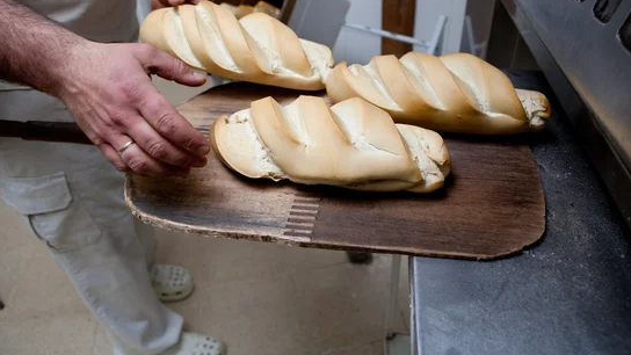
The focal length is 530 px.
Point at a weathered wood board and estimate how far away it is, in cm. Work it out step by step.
Pixel: (348, 216)
Edges: (125, 185), (543, 212)
Size in pixels = sqrt((543 - 125)^2 + (212 - 185)^2) = 419 px
Real size: about 45.7 cm
Depth = focal length * real size / size in pixels = 530 * 45.7 / 419 = 57.8 cm
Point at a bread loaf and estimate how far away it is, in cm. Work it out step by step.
Pixel: (331, 145)
Edges: (210, 131), (449, 161)
Size in pixels = sqrt((449 - 210)^2 + (161 - 131)^2) = 241 px
Real size: about 27.4 cm
Depth = focal length * real size / size in pixels = 530 * 27.4 / 241 = 60.3 cm
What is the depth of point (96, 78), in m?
0.55
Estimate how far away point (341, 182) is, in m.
0.59
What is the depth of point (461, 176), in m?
0.62
